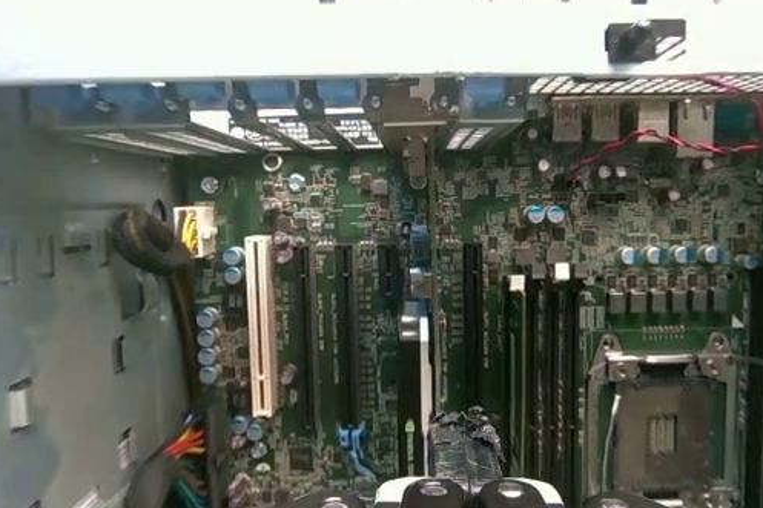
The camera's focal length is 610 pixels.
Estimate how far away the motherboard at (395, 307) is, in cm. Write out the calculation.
Physical size ≈ 27.2 cm
Edges: (197, 314), (751, 297)
Size in the image = √((751 − 197)² + (314 − 297)²) = 554 px
Depth = focal length × physical size / size in the image = 610 × 27.2 / 554 = 29.9 cm
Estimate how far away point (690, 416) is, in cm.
30.4
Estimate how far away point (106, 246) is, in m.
0.229
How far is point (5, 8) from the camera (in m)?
0.137
